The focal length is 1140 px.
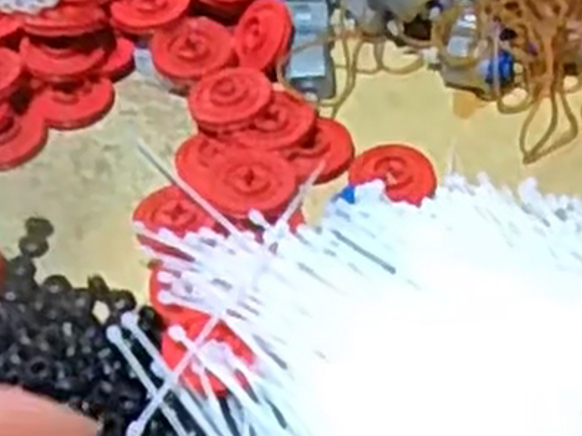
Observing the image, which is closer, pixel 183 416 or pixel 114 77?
pixel 183 416

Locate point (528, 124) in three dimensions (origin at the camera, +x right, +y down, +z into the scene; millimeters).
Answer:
(94, -37, 445)

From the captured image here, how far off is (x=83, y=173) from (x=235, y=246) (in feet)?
0.266

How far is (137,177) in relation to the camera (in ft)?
1.452

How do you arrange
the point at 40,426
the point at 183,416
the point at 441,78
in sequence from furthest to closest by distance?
the point at 441,78 → the point at 183,416 → the point at 40,426

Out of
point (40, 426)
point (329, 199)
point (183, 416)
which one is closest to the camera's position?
point (40, 426)

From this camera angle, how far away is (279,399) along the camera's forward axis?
366mm

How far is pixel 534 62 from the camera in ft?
1.491

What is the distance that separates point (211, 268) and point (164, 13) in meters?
0.132

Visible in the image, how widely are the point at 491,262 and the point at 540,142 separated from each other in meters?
0.074

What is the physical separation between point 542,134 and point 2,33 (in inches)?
8.68

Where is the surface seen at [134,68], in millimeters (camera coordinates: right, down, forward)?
(-64, -62, 480)

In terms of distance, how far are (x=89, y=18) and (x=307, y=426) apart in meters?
0.204

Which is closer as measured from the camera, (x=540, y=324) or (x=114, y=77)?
(x=540, y=324)

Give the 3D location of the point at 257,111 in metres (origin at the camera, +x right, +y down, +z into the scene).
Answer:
(-0.013, -0.041, 0.443)

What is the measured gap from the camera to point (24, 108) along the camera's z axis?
0.458m

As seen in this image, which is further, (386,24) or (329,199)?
(386,24)

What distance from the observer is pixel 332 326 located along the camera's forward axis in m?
0.377

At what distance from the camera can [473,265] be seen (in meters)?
0.387

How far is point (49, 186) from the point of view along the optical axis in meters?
0.443

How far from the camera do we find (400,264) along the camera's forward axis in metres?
0.387

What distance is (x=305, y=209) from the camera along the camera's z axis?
40.2cm

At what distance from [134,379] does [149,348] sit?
1.2cm
